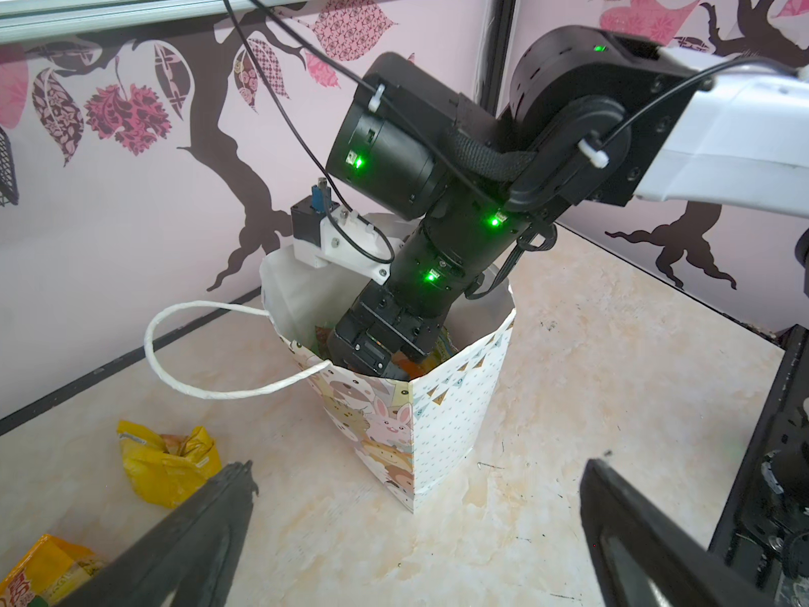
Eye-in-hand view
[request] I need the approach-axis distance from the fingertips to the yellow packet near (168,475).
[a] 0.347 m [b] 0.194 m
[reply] [b]
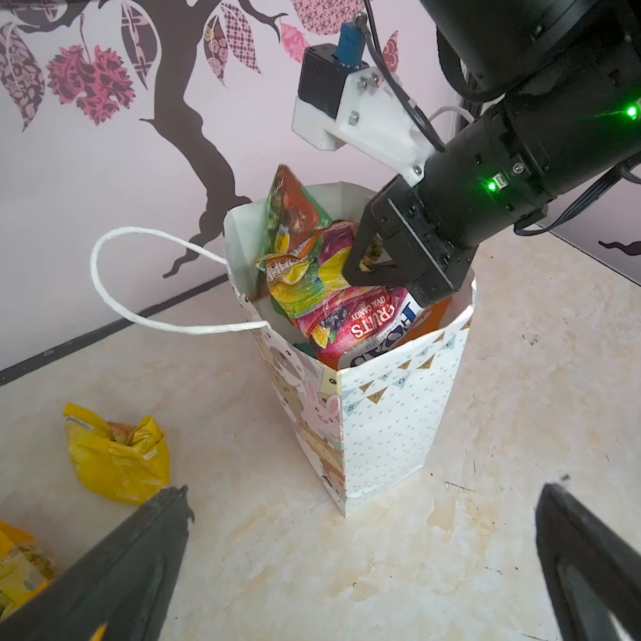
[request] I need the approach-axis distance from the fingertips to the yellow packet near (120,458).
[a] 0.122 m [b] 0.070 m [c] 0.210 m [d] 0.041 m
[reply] [c]
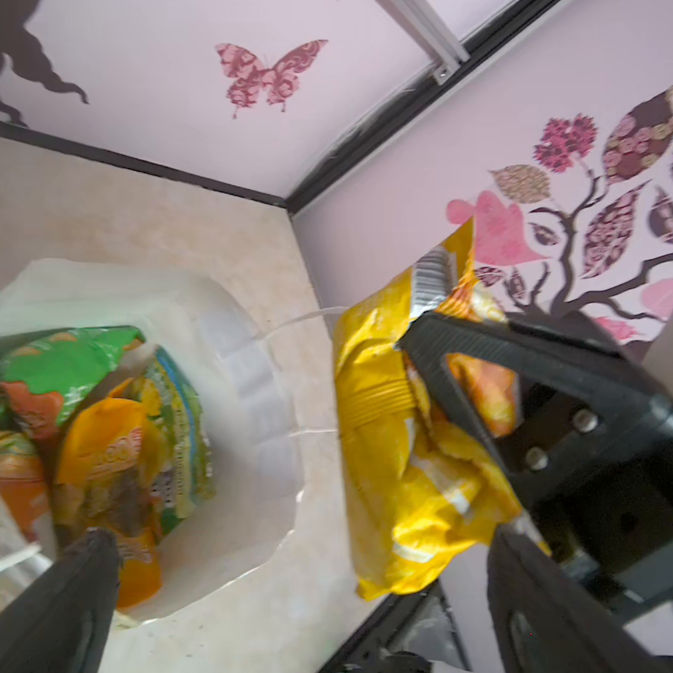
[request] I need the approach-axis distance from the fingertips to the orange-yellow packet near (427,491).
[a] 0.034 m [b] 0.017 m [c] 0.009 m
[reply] [a]
